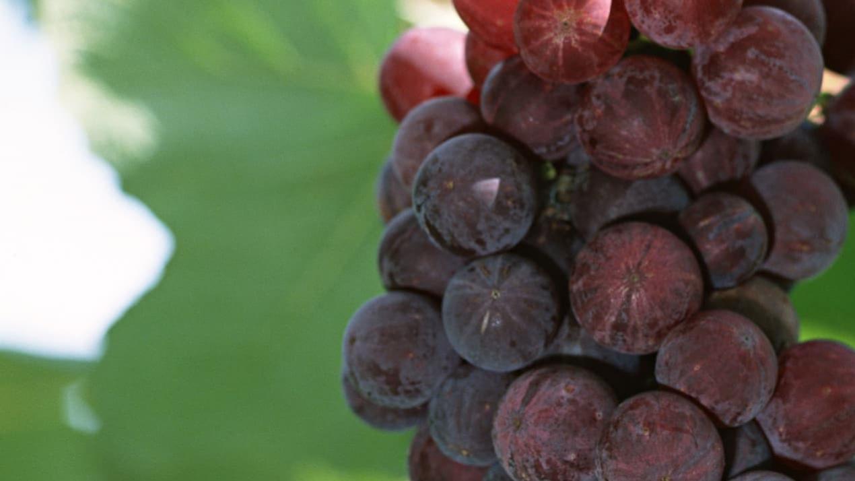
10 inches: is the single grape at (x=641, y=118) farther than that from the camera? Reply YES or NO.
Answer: NO.
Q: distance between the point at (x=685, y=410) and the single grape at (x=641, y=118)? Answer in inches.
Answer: 1.7 inches.
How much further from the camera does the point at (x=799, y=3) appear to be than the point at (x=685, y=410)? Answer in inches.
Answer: 1.1 inches.
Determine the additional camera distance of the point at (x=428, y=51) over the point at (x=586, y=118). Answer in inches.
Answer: 1.9 inches.
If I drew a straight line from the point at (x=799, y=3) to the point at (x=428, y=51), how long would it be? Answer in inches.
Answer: 2.8 inches.
